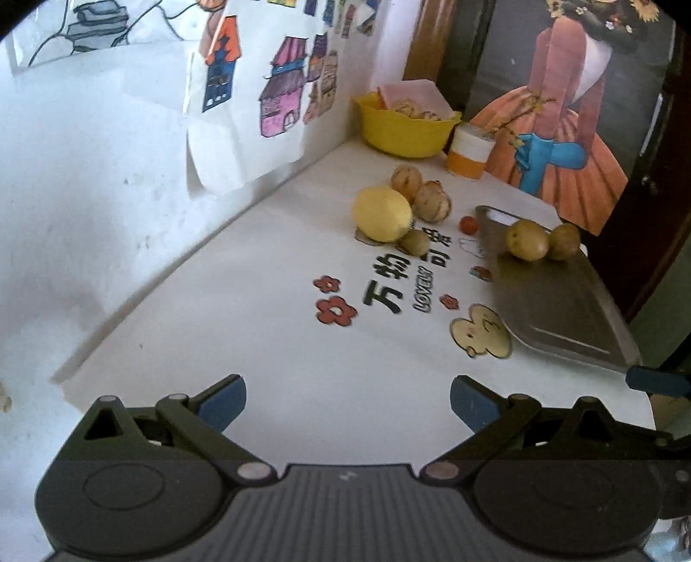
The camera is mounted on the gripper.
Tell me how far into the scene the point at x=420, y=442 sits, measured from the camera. 171 mm
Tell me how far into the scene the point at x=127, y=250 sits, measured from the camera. 178 mm
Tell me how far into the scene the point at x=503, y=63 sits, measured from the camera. 627 mm
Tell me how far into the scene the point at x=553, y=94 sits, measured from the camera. 629 mm
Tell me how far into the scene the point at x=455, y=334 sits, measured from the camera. 244 mm
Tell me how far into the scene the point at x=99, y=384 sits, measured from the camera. 143 mm
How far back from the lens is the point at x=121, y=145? 137 mm
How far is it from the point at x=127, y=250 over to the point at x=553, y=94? 1023 mm
